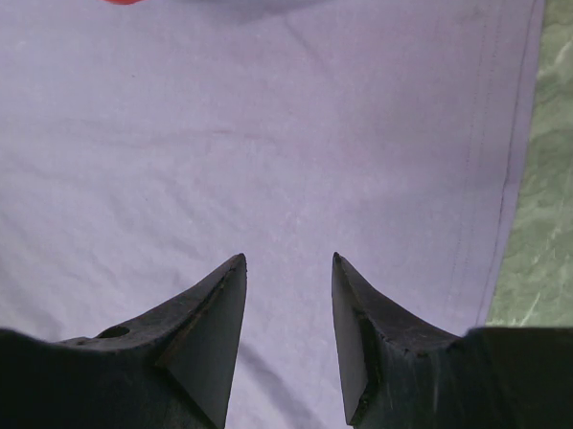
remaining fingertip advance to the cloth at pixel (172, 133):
11.7 cm.
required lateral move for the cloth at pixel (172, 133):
Left.
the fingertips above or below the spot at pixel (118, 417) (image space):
Above.
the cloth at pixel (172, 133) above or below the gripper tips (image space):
Above.
